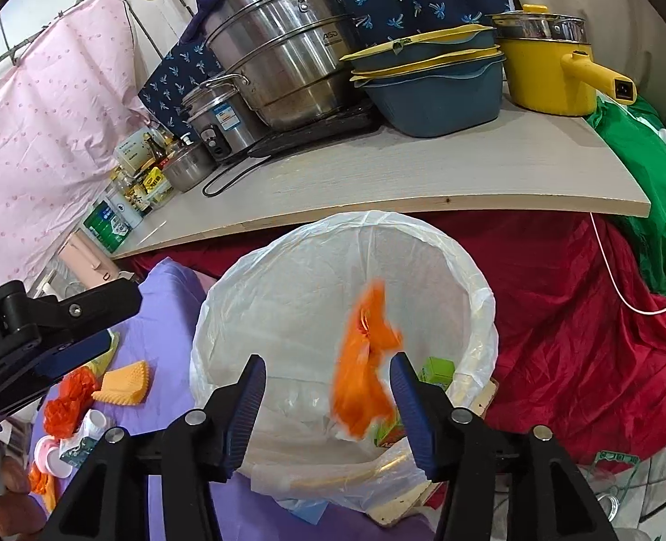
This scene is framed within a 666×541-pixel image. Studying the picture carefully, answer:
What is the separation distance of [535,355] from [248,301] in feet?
1.83

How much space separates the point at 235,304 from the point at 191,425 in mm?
228

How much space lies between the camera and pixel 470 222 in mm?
361

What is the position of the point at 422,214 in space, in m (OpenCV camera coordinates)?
(0.088, -0.056, 0.276)

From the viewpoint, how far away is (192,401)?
0.25m

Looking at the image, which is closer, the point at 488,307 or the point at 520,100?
the point at 488,307

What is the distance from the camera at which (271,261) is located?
0.996 feet

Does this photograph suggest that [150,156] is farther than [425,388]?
Yes

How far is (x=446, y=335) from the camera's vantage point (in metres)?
0.28

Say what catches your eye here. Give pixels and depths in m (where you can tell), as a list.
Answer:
- white liner [373, 215]: 0.277 m
- orange bag [363, 373]

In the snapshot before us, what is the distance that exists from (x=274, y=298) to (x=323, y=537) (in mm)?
254

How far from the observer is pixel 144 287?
1.655ft

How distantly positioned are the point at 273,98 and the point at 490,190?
0.41 meters

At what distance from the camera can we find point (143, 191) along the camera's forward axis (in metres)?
0.96

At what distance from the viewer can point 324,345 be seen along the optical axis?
0.38 m

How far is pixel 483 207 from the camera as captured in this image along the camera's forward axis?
0.23m

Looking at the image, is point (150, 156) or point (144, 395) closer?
point (144, 395)

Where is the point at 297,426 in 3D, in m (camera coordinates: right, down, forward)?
(-0.038, 0.164, 0.271)
